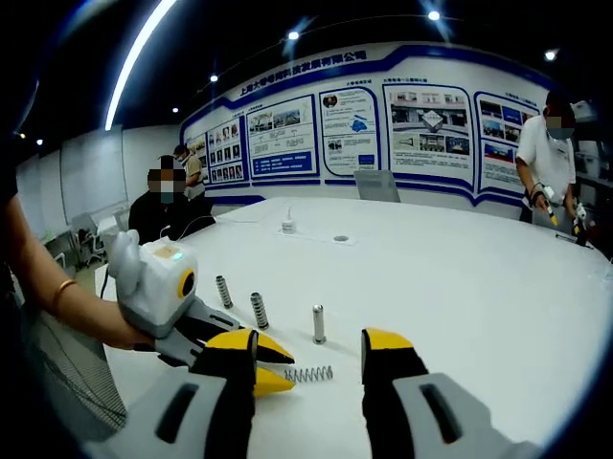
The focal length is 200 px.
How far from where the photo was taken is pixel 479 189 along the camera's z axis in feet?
4.92

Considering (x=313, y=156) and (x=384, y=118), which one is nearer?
(x=384, y=118)

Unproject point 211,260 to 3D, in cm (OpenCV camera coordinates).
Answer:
(-25.7, 6.3, 47.8)

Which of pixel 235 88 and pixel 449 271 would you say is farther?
pixel 235 88

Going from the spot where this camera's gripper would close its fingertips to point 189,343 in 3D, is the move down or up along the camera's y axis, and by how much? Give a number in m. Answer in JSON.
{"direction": "down", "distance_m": 0.030}

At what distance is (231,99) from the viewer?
263.2 centimetres

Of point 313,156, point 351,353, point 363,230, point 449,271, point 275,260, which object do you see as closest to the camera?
point 351,353

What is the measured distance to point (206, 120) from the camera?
306.0 cm

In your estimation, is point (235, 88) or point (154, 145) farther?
point (154, 145)

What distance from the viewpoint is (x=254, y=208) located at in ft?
3.41

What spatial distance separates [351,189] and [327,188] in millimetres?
313

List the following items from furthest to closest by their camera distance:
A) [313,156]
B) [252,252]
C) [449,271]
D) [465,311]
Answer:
[313,156]
[252,252]
[449,271]
[465,311]

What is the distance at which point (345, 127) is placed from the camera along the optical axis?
79.33 inches

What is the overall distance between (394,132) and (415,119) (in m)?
0.29

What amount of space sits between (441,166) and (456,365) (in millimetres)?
2093

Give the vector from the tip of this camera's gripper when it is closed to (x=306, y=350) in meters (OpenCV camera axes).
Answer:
(-0.008, 0.079, 0.096)

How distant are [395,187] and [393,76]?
1.31m

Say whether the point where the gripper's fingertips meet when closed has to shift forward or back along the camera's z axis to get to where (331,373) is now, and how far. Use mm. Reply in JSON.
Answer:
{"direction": "forward", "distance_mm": 56}

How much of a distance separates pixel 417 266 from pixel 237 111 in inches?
133.71

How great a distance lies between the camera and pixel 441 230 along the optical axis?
567 mm

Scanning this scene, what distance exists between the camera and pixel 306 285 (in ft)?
1.18

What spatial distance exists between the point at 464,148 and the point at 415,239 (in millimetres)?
1793

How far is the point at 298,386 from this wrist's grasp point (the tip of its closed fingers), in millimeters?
109

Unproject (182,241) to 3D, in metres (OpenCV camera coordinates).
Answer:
(-0.469, 0.018, 0.636)

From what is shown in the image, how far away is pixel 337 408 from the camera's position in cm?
14.1

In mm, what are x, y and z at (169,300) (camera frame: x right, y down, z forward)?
(-104, 48, 117)

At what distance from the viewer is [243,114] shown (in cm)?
261.5
